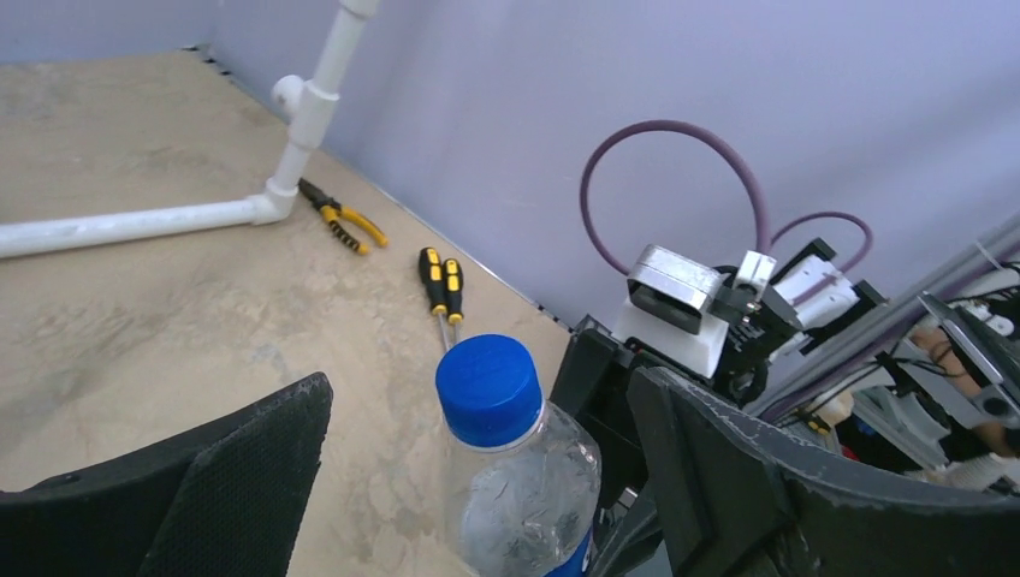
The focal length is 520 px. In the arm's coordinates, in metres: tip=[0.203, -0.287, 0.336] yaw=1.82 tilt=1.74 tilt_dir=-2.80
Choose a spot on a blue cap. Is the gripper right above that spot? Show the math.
Blue cap: at (486, 379)
Going straight down, the gripper lands at: (490, 377)
Gap right in the image ≈ -0.001 m
Gap up in the image ≈ -0.002 m
Image right, in the arm's axes = (cos(yaw), sin(yaw)) = (cos(1.82), sin(1.82)) = (-0.247, 0.969)
Image up, in the arm's axes = (-sin(yaw), cos(yaw)) = (-0.969, -0.247)
Move = gap right · image right + gap up · image up = -0.001 · (-0.247, 0.969) + (-0.002) · (-0.969, -0.247) = (0.002, 0.000) m
Target = tip + move = (0.203, -0.287) + (0.002, 0.000) = (0.205, -0.287) m
Distance to move = √(0.002² + 0.000²) = 0.002 m
Lined up (within 0.02 m)? 0.002 < 0.02, so yes
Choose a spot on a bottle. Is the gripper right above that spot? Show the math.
Bottle: at (522, 468)
Going straight down, the gripper lands at: (490, 377)
Gap right in the image ≈ 0.023 m
Gap up in the image ≈ -0.009 m
Image right, in the arm's axes = (cos(yaw), sin(yaw)) = (cos(1.82), sin(1.82)) = (-0.247, 0.969)
Image up, in the arm's axes = (-sin(yaw), cos(yaw)) = (-0.969, -0.247)
Move = gap right · image right + gap up · image up = 0.023 · (-0.247, 0.969) + (-0.009) · (-0.969, -0.247) = (0.003, 0.025) m
Target = tip + move = (0.203, -0.287) + (0.003, 0.025) = (0.206, -0.262) m
Distance to move = √(0.003² + 0.025²) = 0.025 m
Lined up (within 0.02 m)? 0.025 ≥ 0.02, so no
